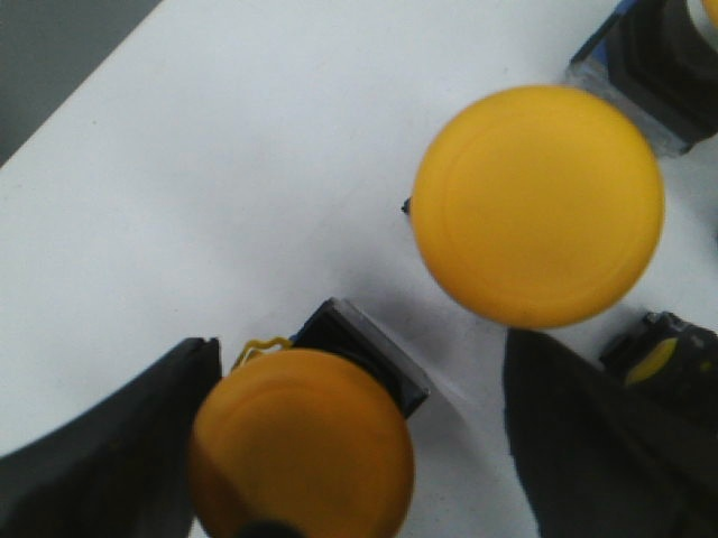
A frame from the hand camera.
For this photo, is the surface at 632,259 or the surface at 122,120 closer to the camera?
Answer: The surface at 632,259
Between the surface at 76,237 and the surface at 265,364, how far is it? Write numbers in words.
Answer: Four inches
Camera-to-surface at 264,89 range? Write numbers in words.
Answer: Seven inches
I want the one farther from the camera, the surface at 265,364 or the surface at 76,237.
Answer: The surface at 76,237
